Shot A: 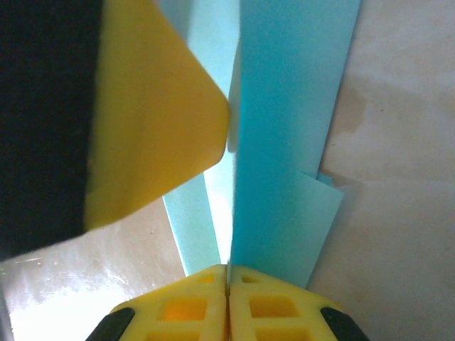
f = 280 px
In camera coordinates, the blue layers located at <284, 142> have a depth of 8.4 cm.
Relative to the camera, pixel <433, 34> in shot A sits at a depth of 6.6 cm.
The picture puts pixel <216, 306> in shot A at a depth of 6.5 cm.
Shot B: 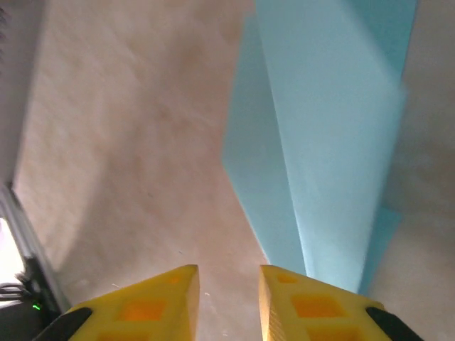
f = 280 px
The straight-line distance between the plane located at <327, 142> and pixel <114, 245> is 22.6 cm.
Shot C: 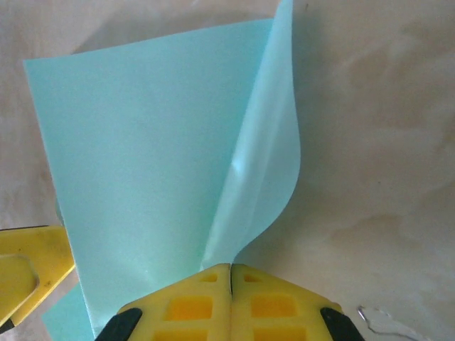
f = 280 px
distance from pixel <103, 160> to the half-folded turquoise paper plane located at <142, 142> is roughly 2.2 cm
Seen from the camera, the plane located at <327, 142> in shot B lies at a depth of 14.3 cm.
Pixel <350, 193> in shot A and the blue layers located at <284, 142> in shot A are 2.4 cm apart.
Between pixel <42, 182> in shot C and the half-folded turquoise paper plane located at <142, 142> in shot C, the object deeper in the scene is pixel <42, 182> in shot C.
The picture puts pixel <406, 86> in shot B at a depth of 12.1 cm.
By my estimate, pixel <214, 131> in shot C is 9.3 cm from the camera.
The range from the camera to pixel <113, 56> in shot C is 10.4 cm.
